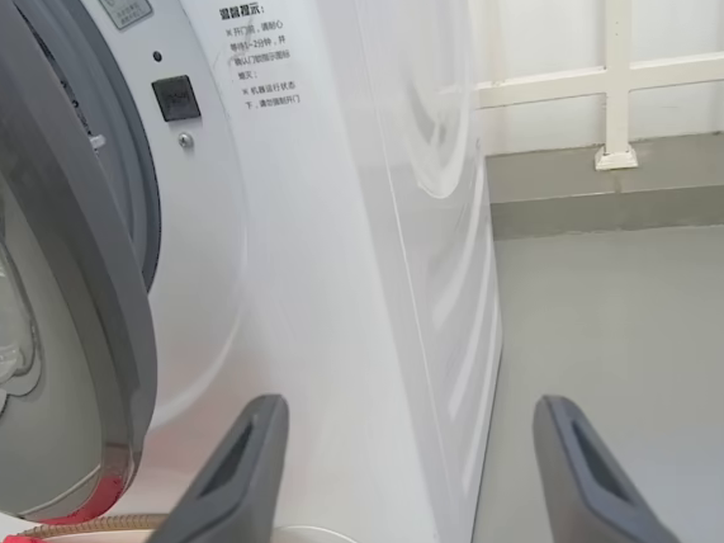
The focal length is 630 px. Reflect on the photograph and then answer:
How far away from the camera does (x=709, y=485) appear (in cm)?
54.3

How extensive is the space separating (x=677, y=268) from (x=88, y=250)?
819 mm

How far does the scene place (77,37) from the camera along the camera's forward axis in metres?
0.321

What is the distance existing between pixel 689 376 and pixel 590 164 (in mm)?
427

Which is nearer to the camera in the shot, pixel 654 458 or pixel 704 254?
pixel 654 458

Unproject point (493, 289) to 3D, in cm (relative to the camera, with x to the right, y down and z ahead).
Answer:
(14.6, 2.0, 68.0)

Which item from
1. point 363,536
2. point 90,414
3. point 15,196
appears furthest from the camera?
point 363,536

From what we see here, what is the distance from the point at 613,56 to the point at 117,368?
33.78 inches

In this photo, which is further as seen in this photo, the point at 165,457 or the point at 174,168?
the point at 165,457

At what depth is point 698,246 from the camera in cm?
88.5

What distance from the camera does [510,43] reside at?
942mm

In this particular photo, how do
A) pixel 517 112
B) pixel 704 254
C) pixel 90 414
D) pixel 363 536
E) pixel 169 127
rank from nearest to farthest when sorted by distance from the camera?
pixel 90 414
pixel 169 127
pixel 363 536
pixel 704 254
pixel 517 112

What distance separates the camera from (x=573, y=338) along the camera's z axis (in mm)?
763

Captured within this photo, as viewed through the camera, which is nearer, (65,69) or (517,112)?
(65,69)

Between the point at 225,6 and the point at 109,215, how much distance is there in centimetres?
10.5

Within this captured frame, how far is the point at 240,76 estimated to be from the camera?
0.292 meters

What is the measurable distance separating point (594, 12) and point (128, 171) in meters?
0.779

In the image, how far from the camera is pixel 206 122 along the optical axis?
1.075 ft

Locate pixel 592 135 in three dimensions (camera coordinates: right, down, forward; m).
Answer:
(0.371, -0.219, 0.992)

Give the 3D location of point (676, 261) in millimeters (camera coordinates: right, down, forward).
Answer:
(447, -14, 862)

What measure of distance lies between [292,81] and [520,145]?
80.8 centimetres

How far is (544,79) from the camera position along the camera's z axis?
3.060 ft

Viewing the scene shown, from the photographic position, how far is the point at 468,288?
0.554 m
